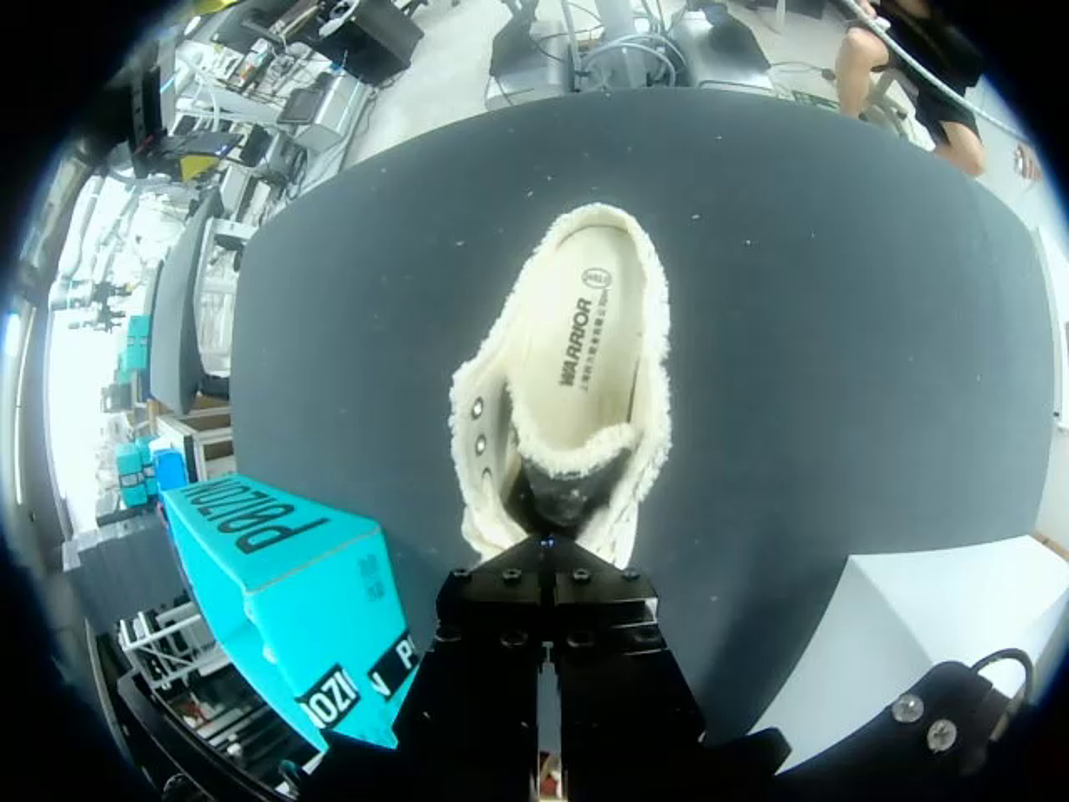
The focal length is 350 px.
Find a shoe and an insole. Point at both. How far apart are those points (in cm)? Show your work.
Shoe: at (588, 405), depth ≈ 18.0 cm
Insole: at (573, 376), depth ≈ 18.3 cm
Difference across the image ≈ 1.7 cm
Depth difference = 18.3 − 18.0 = 0.3 cm
Distance = √(difference across the image² + depth difference²) = √(1.7² + 0.3²) = 1.7 cm
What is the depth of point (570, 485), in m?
0.126
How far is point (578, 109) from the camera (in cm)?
20.5
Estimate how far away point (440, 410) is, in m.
0.262
